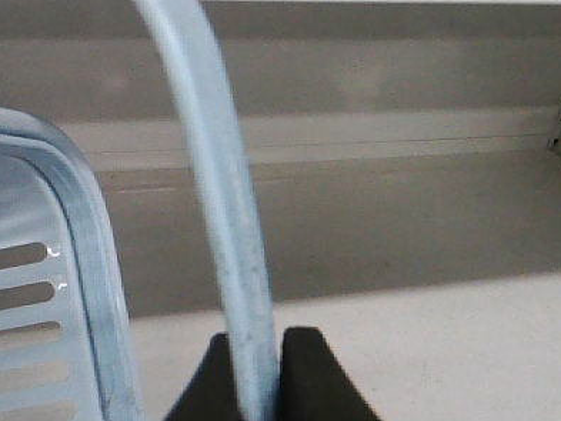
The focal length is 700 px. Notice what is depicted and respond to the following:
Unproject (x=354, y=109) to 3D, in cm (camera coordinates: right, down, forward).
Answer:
(7.4, -10.2, 70.0)

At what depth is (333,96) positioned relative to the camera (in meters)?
0.685

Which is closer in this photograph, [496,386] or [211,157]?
[211,157]

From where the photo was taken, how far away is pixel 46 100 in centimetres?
61.2

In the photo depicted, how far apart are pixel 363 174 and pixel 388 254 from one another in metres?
0.130

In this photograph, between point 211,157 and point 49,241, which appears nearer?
point 211,157

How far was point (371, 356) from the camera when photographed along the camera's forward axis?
18.85 inches

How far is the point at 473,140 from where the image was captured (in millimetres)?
756

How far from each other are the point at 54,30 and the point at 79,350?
17.40 inches

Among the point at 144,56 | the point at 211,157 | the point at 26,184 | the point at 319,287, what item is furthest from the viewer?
the point at 144,56

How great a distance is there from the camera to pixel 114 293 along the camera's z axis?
201 millimetres

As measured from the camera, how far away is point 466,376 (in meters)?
0.475

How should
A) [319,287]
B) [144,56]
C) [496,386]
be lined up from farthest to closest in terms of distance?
[144,56], [319,287], [496,386]

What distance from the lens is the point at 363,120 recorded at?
71.0 cm

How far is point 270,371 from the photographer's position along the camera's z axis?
100 mm

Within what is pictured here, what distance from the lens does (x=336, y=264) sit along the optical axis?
56.1 centimetres

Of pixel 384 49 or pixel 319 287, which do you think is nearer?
pixel 319 287

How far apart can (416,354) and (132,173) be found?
0.306 meters

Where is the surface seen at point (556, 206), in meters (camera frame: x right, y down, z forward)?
(0.265, -0.004, 0.681)

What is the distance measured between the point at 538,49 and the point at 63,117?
47.4cm

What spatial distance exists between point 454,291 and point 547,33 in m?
0.318

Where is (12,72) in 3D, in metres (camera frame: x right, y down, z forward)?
(-0.229, -0.118, 0.591)
